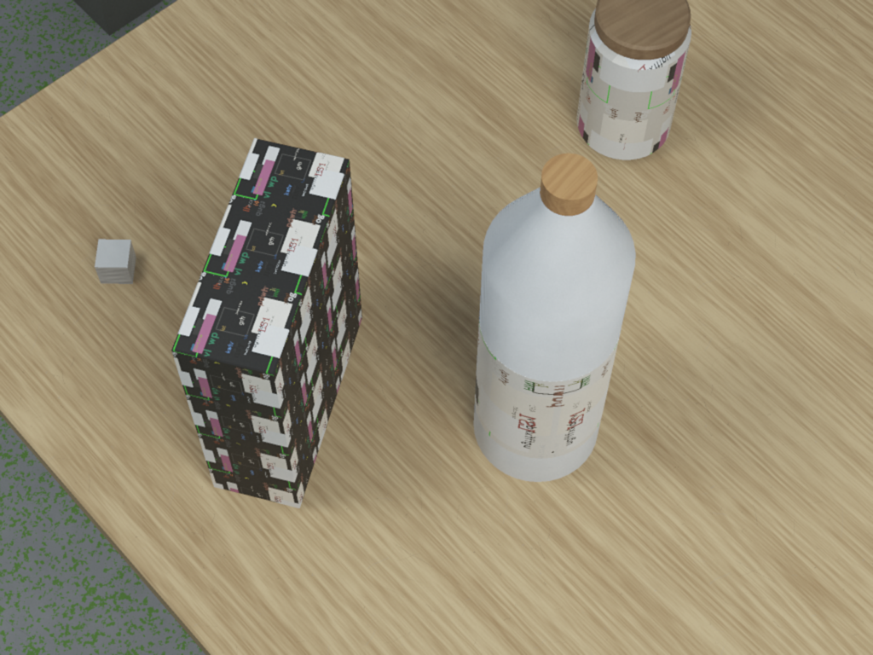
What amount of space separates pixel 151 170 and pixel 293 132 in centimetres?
11.4

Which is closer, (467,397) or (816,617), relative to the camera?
(816,617)

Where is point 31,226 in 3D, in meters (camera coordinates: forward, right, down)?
(1.189, -0.306, -0.076)

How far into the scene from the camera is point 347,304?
1079mm

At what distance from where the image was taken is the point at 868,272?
1.17m

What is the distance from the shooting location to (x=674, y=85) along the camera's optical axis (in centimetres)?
115.2

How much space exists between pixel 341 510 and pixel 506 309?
9.78 inches

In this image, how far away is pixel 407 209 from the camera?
1198 millimetres

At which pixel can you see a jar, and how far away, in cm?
[633, 75], 112.1 cm

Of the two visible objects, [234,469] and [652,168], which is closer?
[234,469]

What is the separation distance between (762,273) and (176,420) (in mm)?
444

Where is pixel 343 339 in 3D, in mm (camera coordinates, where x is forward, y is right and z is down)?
(1098, -65, 9)

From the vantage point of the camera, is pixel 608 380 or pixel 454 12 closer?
pixel 608 380

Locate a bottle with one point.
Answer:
[550,322]

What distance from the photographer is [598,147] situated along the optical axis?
1.21 meters

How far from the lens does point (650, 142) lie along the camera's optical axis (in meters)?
1.20

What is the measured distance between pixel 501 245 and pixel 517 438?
7.48 inches

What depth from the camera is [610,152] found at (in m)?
1.21

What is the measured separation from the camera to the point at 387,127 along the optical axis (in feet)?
4.05
